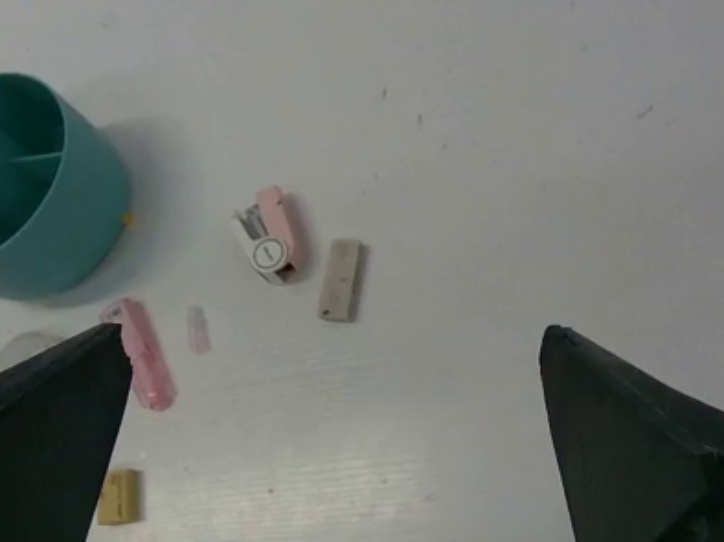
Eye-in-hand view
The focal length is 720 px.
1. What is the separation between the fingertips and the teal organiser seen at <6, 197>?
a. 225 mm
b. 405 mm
b. 405 mm
